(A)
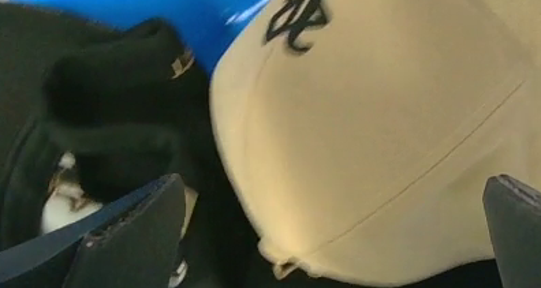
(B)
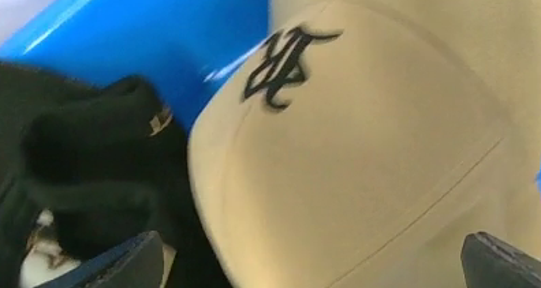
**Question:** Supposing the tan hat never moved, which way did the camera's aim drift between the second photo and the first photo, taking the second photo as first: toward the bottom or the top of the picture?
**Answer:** The bottom

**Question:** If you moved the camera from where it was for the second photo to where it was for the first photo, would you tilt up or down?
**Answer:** Down

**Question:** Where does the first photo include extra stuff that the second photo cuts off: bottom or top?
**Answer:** Bottom

